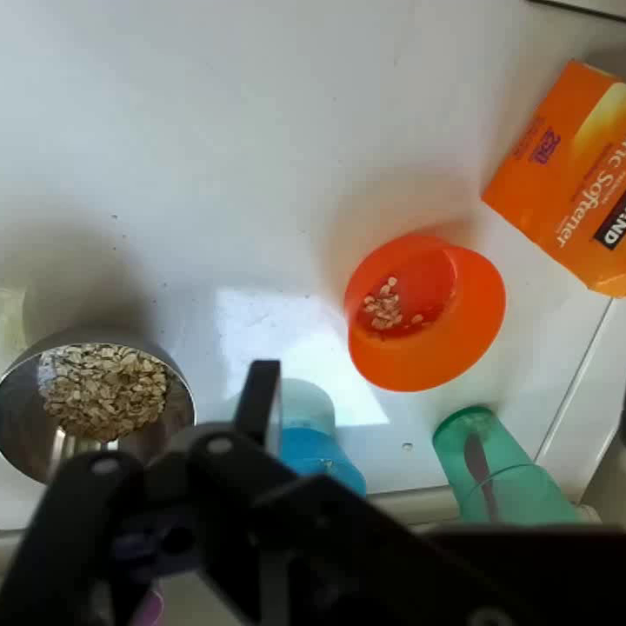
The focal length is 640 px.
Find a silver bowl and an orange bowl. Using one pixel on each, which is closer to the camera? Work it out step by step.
Silver bowl: pixel (36, 444), depth ≈ 41.3 cm
Orange bowl: pixel (411, 355), depth ≈ 47.8 cm
Depths: 41.3 < 47.8
Answer: silver bowl
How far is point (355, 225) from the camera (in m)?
0.442
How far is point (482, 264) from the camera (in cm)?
43.5
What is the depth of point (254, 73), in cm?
37.2
